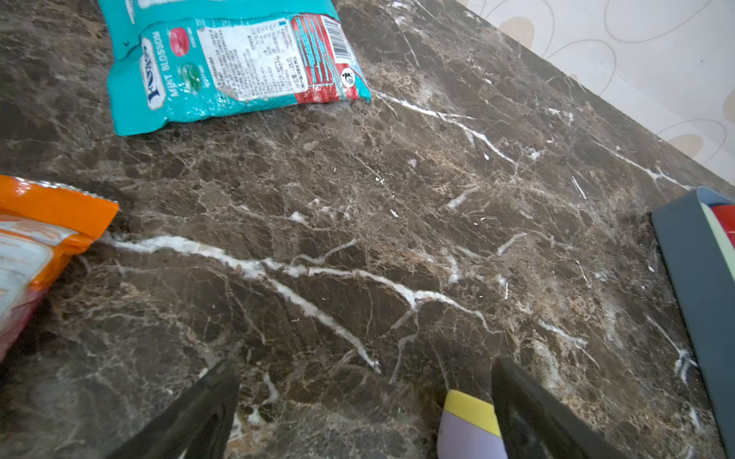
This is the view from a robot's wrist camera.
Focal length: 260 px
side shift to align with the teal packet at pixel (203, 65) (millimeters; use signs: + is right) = -99
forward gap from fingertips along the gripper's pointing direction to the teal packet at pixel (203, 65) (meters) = 0.121
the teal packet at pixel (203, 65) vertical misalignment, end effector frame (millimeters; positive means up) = 100
